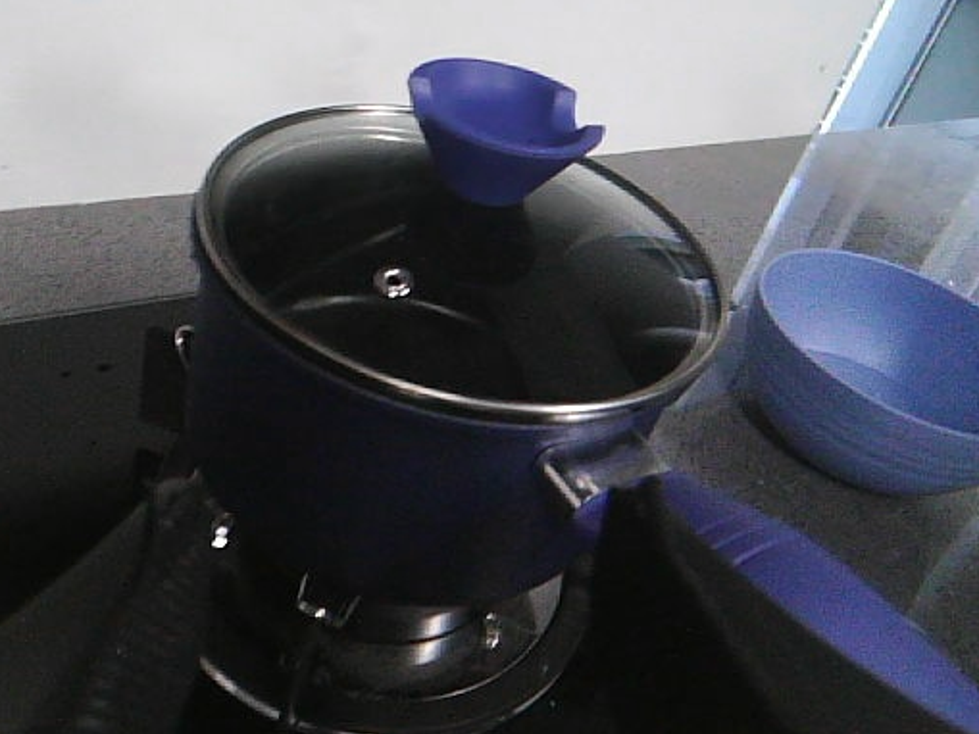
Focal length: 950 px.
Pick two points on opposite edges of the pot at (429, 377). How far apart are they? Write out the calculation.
True span ≈ 13.3 cm
Opposite edges: (196, 301), (647, 430)
Span in the image = sqrt((647 - 196)^2 + (430 - 301)^2) = 469 px
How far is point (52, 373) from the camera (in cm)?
41.8
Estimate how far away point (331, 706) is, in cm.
31.3
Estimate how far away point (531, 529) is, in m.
0.265
